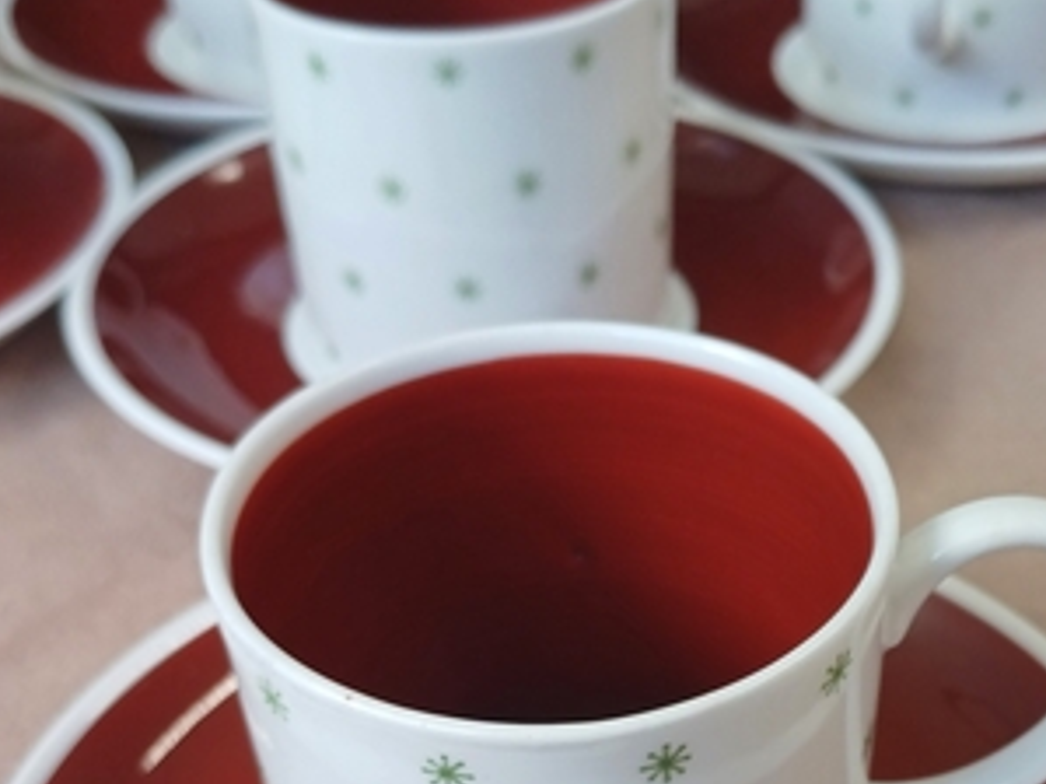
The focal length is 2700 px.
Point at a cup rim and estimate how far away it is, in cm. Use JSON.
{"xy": [516, 348], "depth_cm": 25.9}
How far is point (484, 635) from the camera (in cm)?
27.9
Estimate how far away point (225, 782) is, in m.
0.290
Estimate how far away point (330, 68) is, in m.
0.323
